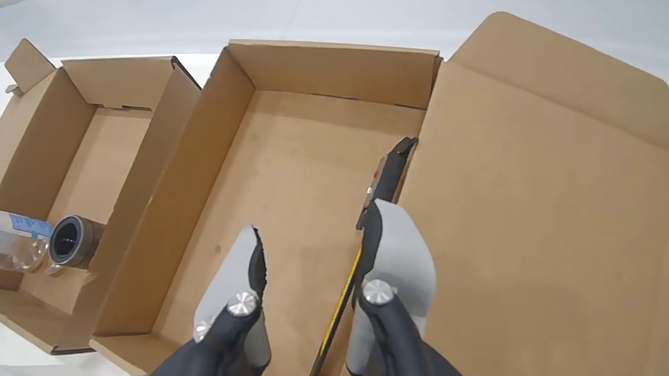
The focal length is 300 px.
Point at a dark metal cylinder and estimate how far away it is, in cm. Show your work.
Pixel: (74, 239)
Endpoints: (66, 265), (83, 217)
Size in the image = √((83 - 66)² + (265 - 217)²) = 51 px
Real size ≈ 4.9 cm
Distance from the camera = focal length × real size / size in the image = 300 × 4.9 / 51 = 28.8 cm
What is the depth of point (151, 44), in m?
1.793
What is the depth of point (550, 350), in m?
0.187
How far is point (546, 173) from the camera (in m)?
0.209
